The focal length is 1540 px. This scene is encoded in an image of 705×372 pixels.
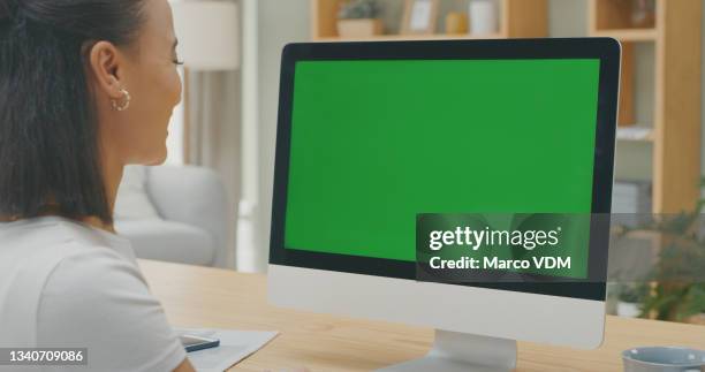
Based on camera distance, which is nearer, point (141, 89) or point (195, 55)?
point (141, 89)

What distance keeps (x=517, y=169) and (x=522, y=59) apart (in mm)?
133

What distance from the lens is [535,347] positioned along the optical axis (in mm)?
2107

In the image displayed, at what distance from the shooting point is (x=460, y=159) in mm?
1907

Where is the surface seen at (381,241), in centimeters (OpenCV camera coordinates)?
(4, 7, 199)

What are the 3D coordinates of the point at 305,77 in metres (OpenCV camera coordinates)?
(-0.06, -0.15, 2.14)

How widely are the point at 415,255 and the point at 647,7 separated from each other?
3.72m

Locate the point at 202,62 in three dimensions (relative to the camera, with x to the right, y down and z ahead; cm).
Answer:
(-68, -55, 694)

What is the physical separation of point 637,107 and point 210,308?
11.8 feet

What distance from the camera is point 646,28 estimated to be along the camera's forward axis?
5475mm

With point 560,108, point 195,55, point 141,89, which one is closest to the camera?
point 141,89

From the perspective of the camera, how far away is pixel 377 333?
2.24 m

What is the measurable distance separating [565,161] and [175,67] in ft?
1.58

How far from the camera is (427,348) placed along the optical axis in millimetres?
2119

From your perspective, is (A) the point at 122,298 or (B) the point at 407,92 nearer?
(A) the point at 122,298

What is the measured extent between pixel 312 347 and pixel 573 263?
0.50 m

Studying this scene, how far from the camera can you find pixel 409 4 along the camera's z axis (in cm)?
660

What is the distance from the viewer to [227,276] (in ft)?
9.49

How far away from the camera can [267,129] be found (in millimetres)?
7820

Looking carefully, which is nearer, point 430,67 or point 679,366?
point 679,366

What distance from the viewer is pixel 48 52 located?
138 cm

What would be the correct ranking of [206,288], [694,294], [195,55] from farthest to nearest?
[195,55]
[694,294]
[206,288]

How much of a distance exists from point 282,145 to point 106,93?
0.75 m
